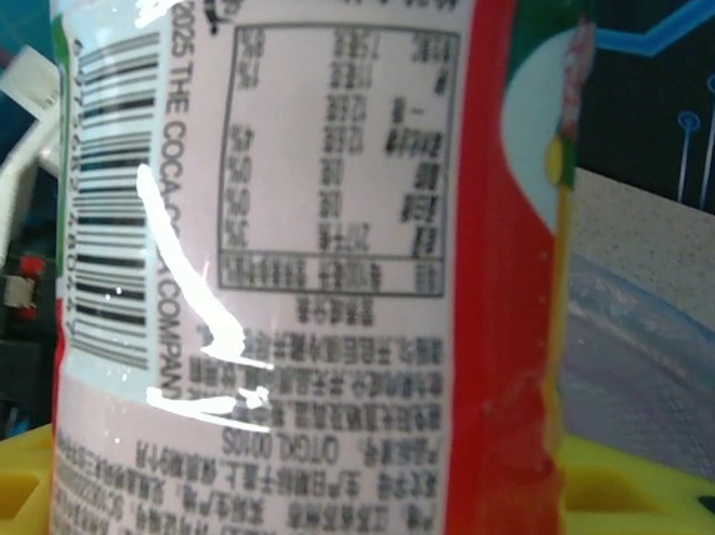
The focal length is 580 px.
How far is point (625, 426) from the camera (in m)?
0.166
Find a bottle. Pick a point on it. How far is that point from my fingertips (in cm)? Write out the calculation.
Where the fingertips would meet: pixel (282, 437), depth ≈ 9.3 cm
Bottle: pixel (325, 60), depth ≈ 5.0 cm
Forward = object depth − fingertip depth = 5.0 − 9.3 = -4.3 cm
Right of the fingertips ≈ 0.3 cm
Down from the fingertips ≈ -4.9 cm
Straight-line distance = √(forward² + right² + down²) = √((-4.3)² + 0.3² + (-4.9)²) = 6.5 cm
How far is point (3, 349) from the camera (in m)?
0.170
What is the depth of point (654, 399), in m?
0.154
